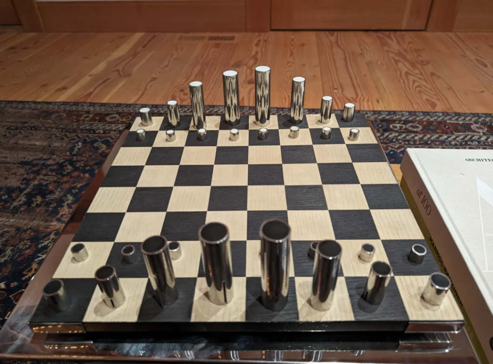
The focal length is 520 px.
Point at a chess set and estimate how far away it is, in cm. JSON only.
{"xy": [248, 228], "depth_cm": 62.1}
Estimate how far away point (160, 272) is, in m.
0.518
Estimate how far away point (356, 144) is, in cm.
77.9
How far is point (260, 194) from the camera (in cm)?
67.5
